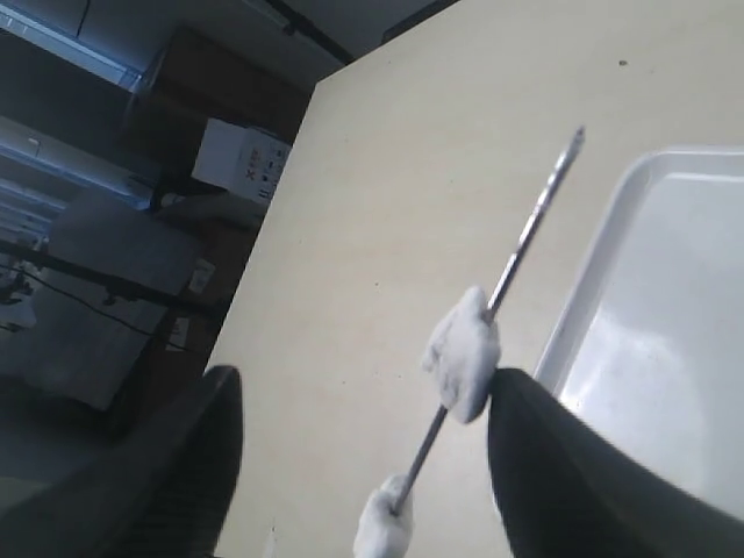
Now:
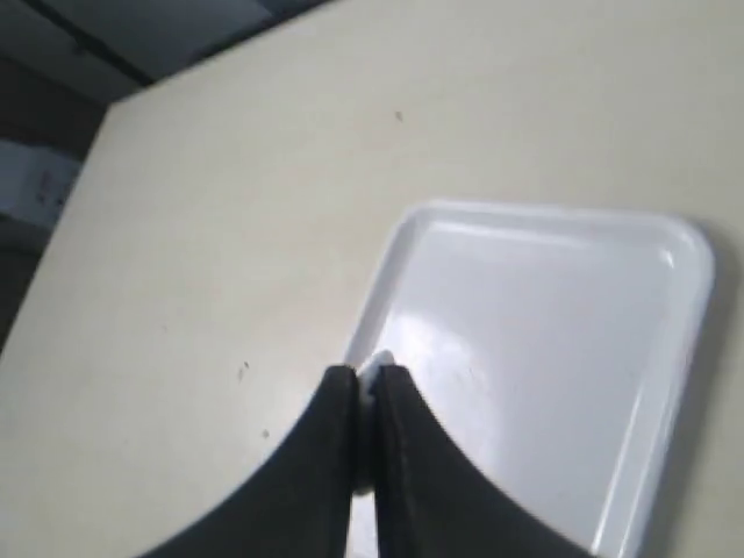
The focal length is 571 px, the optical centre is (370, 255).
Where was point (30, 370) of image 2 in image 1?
[255, 313]
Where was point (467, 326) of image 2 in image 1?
[709, 274]
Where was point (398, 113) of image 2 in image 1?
[622, 61]
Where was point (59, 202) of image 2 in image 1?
[265, 177]
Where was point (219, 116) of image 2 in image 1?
[423, 84]
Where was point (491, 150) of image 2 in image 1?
[738, 92]
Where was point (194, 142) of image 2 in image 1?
[399, 110]
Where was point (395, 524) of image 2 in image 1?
on the gripper
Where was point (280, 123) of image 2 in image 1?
[488, 85]
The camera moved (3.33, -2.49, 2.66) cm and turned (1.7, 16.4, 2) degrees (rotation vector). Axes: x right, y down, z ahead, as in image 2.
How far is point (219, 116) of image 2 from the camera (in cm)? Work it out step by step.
Match in image 1: (423, 84)
Lens distortion: small
With the camera's turn undone = (423, 84) rotated by (-1.7, -16.4, -2) degrees = (252, 101)
Parallax in x = 252 - 219 = 33 px
Pixels from centre = 252 - 370 = -118 px
Depth = (focal length · move right - pixels from centre · move ahead) / parallax = (571 · 3.33 - (-118) · 2.66) / 33 = (1901.43 - (-313.88)) / 33 = 2215.31 / 33 = 67.1 cm
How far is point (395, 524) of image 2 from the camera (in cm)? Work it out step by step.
Match in image 1: it moves with the camera, so can't triangulate
Estimated depth ≈ 7.1 cm
